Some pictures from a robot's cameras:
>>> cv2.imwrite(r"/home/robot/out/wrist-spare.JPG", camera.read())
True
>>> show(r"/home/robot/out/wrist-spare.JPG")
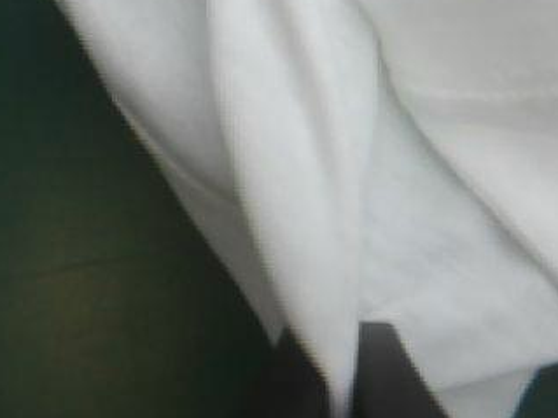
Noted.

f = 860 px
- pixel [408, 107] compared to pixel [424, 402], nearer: pixel [424, 402]
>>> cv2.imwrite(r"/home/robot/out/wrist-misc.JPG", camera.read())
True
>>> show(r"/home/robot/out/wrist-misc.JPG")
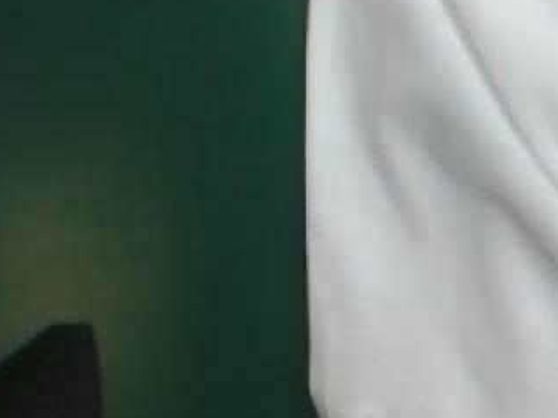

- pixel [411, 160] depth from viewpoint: 0.259 meters
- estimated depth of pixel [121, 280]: 0.279 meters
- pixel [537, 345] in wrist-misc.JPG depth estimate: 0.264 meters
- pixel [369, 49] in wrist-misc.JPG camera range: 0.255 meters
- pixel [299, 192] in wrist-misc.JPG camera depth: 0.269 meters
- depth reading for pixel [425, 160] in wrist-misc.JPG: 0.259 meters
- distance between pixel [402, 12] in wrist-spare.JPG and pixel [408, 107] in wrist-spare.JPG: 0.016 meters
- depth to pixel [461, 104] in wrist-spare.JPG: 0.144 meters
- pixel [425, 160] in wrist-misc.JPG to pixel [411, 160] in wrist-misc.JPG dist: 0.004 meters
